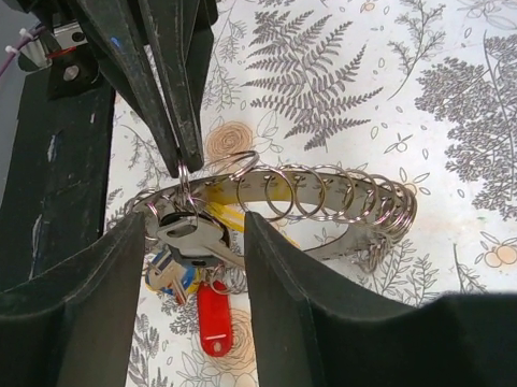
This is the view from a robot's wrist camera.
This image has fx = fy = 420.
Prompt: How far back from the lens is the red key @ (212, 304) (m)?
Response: 0.271

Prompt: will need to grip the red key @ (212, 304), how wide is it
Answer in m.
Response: 0.020

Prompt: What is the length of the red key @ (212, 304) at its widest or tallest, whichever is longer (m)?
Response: 0.040

